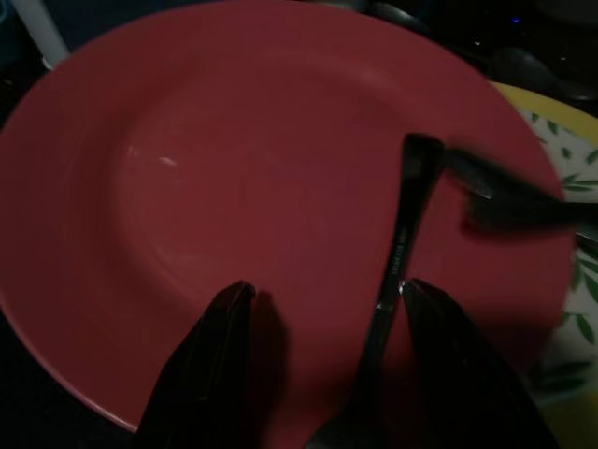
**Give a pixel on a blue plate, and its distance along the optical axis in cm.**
Not in the image.

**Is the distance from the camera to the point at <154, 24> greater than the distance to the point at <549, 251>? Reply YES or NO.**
YES.

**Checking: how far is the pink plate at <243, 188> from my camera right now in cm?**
15.6 cm.

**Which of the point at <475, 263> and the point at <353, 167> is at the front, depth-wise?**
The point at <475, 263>.

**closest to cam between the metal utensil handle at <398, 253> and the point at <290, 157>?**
The metal utensil handle at <398, 253>.

